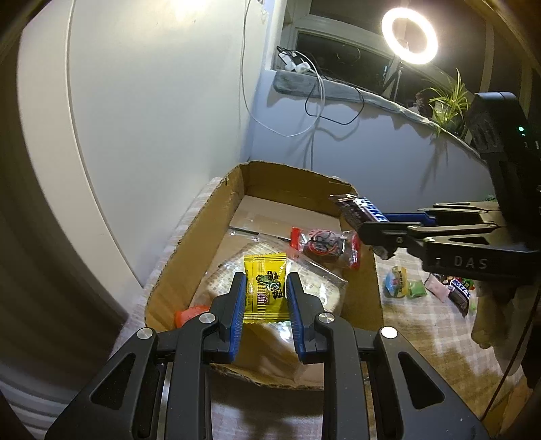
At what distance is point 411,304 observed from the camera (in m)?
0.207

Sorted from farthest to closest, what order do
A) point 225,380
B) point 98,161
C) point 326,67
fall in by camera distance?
point 326,67 → point 225,380 → point 98,161

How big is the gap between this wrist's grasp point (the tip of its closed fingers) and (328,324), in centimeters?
6.3

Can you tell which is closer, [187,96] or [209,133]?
[187,96]

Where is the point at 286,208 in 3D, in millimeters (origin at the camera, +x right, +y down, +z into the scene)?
(28, -24, 304)

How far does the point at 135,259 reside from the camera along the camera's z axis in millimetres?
180

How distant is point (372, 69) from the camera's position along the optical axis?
3.009ft

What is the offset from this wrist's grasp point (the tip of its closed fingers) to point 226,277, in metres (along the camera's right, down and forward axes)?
(-0.034, 0.010, 0.040)

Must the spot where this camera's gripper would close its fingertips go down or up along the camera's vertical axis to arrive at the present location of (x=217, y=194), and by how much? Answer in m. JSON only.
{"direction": "up", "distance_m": 0.068}

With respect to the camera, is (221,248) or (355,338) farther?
(221,248)

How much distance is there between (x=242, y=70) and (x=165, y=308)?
448mm

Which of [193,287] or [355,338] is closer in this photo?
[355,338]

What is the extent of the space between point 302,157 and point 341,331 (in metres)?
0.688

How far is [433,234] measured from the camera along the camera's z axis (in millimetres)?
92

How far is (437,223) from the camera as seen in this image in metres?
0.136

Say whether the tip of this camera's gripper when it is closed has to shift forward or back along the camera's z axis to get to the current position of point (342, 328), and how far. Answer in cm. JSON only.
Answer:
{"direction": "back", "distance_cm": 6.0}

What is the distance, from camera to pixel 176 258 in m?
0.154

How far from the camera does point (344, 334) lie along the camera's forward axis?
0.220 feet

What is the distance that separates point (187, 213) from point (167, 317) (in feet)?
0.578

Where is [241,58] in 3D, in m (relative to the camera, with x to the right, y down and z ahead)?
(-0.052, -0.339, 0.324)

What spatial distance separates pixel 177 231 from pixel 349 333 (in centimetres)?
24.6

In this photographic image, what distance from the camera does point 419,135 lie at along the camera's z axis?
1.757ft

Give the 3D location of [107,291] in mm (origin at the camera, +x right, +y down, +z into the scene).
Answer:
(-132, 55, 128)

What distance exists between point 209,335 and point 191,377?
0.98 inches

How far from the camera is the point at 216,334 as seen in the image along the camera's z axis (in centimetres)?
7.3

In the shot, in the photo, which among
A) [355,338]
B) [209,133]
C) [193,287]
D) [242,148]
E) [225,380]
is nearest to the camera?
[355,338]

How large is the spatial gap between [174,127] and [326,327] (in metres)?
0.238
